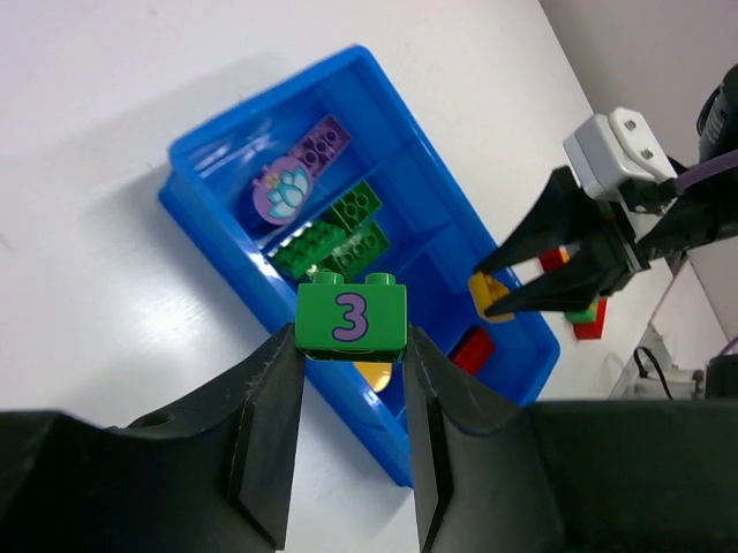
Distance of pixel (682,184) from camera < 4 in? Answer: no
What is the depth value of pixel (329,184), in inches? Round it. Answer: around 17 in
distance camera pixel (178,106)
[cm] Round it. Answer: around 37 cm
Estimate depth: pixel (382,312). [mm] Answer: around 131 mm
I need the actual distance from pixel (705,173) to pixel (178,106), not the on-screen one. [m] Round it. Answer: around 0.37 m
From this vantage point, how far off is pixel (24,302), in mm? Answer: around 292 mm
